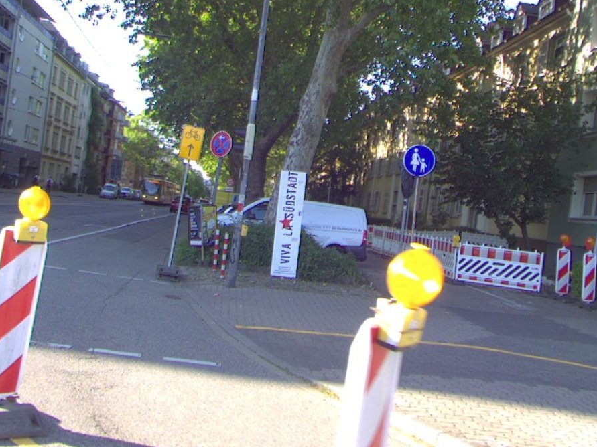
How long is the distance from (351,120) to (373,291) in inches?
1028

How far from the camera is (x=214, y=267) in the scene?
13955 mm

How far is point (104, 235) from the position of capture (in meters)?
21.6

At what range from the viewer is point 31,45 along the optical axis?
61.4 meters

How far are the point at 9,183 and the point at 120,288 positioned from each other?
5168cm

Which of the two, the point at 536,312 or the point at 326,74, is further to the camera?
the point at 326,74

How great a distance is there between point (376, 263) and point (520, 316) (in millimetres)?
10391

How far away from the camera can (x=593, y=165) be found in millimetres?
22544

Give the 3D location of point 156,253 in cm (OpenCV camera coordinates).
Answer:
(-405, 82, 1867)

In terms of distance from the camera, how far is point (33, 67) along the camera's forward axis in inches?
2467

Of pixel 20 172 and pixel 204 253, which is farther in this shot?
pixel 20 172

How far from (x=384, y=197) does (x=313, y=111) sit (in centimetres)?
3889

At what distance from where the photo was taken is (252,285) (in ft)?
43.6

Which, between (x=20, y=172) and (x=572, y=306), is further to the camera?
(x=20, y=172)

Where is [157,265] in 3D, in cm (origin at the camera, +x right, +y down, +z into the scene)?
(-331, 94, 1544)

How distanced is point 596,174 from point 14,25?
50.8 metres

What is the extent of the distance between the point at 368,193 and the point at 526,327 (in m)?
50.8

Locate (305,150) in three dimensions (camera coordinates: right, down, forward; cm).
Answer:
(16, -179, 1686)

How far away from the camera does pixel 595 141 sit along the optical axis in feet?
67.7

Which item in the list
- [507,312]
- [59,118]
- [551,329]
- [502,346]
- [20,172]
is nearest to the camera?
[502,346]

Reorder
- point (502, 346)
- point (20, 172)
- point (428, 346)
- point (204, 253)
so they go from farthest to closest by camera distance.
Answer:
point (20, 172) > point (204, 253) > point (502, 346) > point (428, 346)

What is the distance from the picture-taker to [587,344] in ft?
34.2

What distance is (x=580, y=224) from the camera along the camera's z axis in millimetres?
22961
